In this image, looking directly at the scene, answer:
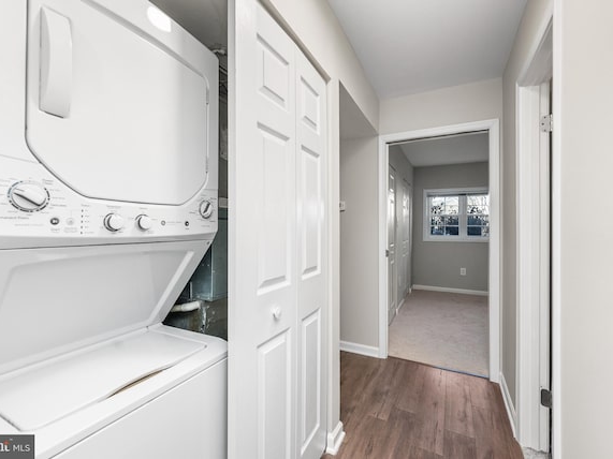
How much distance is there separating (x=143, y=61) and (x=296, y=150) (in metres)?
0.64

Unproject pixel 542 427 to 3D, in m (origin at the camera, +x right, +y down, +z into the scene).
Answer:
(1.32, 1.11, 1.64)

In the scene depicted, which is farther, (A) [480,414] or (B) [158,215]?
(A) [480,414]

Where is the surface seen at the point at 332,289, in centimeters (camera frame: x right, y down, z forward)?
(15, 34, 168)

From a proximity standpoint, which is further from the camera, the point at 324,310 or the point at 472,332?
the point at 472,332

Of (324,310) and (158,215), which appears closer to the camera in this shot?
(158,215)

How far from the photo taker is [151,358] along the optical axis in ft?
2.87

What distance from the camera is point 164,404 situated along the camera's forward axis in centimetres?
76

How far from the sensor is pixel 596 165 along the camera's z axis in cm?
84

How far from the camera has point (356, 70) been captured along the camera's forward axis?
7.03 ft

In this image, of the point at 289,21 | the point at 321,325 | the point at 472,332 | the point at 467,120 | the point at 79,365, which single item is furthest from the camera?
the point at 472,332

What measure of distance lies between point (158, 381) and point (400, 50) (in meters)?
2.36

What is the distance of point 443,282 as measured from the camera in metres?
5.69

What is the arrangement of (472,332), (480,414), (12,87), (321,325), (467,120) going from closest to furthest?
1. (12,87)
2. (321,325)
3. (480,414)
4. (467,120)
5. (472,332)

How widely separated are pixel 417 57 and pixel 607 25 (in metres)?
1.53

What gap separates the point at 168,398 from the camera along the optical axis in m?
0.77

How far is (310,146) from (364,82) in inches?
50.5

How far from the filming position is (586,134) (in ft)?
2.92

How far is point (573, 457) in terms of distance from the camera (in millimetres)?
958

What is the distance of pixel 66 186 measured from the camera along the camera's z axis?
64 cm

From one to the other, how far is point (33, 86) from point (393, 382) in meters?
2.67

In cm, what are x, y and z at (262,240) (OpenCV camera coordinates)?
(-16, 4, 106)

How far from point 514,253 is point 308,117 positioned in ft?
5.05
